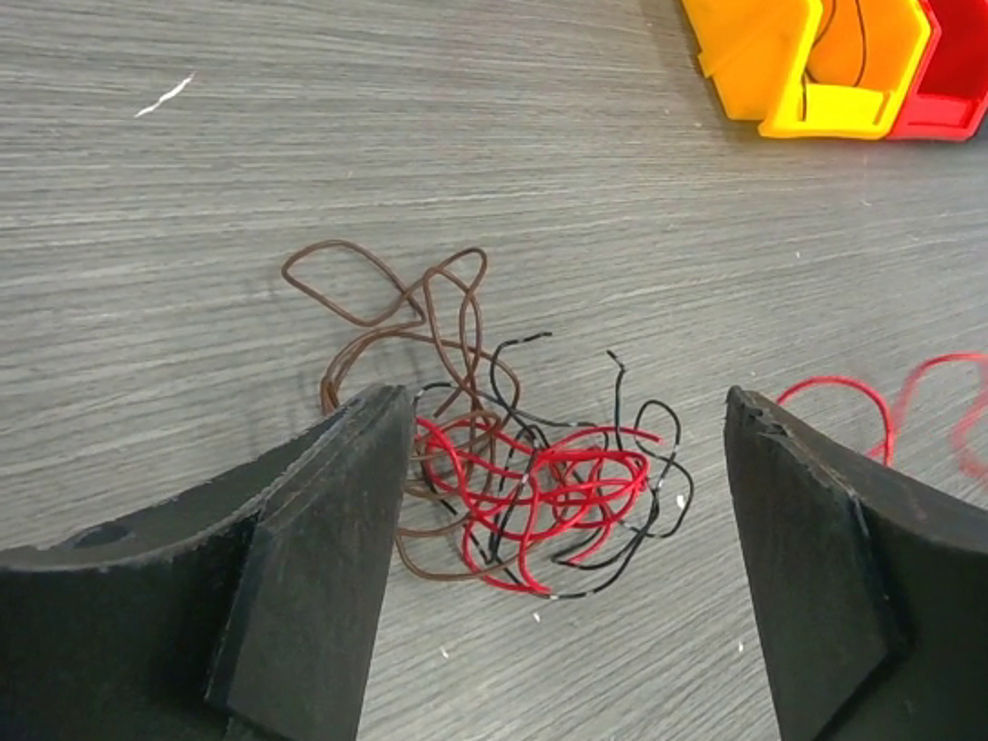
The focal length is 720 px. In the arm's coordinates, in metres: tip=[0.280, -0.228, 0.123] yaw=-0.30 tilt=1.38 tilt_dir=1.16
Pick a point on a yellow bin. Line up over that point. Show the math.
Yellow bin: at (812, 31)
Where the gripper would land: (395, 504)
Gap right in the image ≈ 0.153 m
Gap up in the image ≈ 0.233 m
Image right, in the arm's axes = (cos(yaw), sin(yaw)) = (cos(-0.30), sin(-0.30)) = (0.955, -0.296)
Image up, in the arm's axes = (-sin(yaw), cos(yaw)) = (0.296, 0.955)
Move = gap right · image right + gap up · image up = 0.153 · (0.955, -0.296) + 0.233 · (0.296, 0.955) = (0.215, 0.177) m
Target = tip + move = (0.280, -0.228) + (0.215, 0.177) = (0.495, -0.051) m
Length of the move = √(0.215² + 0.177²) = 0.278 m
Lined up already (within 0.02 m)? 0.278 ≥ 0.02, so no
